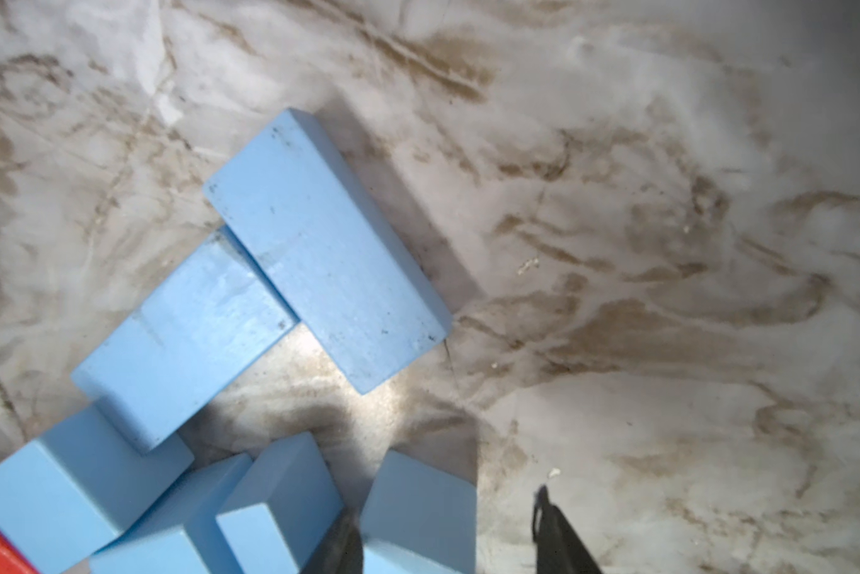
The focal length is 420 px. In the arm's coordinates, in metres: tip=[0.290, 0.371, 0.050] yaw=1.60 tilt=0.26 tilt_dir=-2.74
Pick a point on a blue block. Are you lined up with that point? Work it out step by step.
Blue block: at (289, 197)
Where the gripper would land: (464, 447)
Error right in the image ≈ -0.039 m
Error up in the image ≈ 0.068 m
Image right, in the arm's axes = (cos(yaw), sin(yaw)) = (cos(1.60), sin(1.60)) = (-0.029, 1.000)
Image up, in the arm's axes = (-sin(yaw), cos(yaw)) = (-1.000, -0.029)
Move = error right × image right + error up × image up = -0.039 × (-0.029, 1.000) + 0.068 × (-1.000, -0.029) = (-0.067, -0.041) m
Goal = tip + move = (0.290, 0.371) + (-0.067, -0.041) = (0.223, 0.330) m
Length of the move = √((-0.067)² + (-0.041)²) = 0.079 m
Lined up (within 0.02 m)? 0.079 ≥ 0.02, so no
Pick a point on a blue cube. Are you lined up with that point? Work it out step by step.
Blue cube: at (75, 486)
Where the gripper would land: (464, 447)
Error right in the image ≈ -0.092 m
Error up in the image ≈ 0.005 m (measured parallel to the ground, though from here the point appears below the landing spot)
Image right, in the arm's axes = (cos(yaw), sin(yaw)) = (cos(1.60), sin(1.60)) = (-0.029, 1.000)
Image up, in the arm's axes = (-sin(yaw), cos(yaw)) = (-1.000, -0.029)
Move = error right × image right + error up × image up = -0.092 × (-0.029, 1.000) + 0.005 × (-1.000, -0.029) = (-0.002, -0.092) m
Goal = tip + move = (0.290, 0.371) + (-0.002, -0.092) = (0.288, 0.279) m
Length of the move = √((-0.002)² + (-0.092)²) = 0.092 m
Lined up (within 0.02 m)? 0.092 ≥ 0.02, so no
